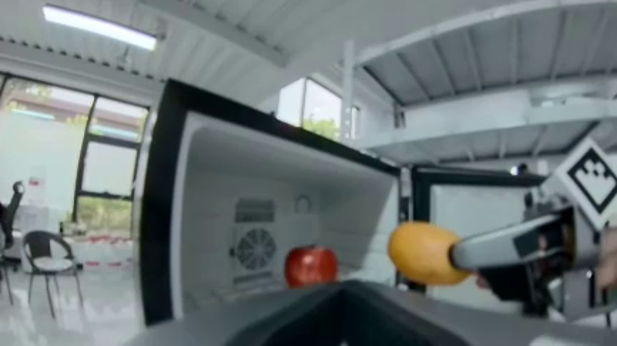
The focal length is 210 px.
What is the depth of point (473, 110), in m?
2.849
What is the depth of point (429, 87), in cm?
116.5
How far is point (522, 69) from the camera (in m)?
0.843
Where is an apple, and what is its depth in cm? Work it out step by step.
Location: (311, 265)
Edges: (284, 269), (336, 261)
Apparent span = √((336 − 284)² + (269 − 261)²) = 53 px
Actual span ≈ 7.3 cm
Depth = focal length × actual span ÷ apparent span = 210 × 7.3 ÷ 53 = 28.9 cm
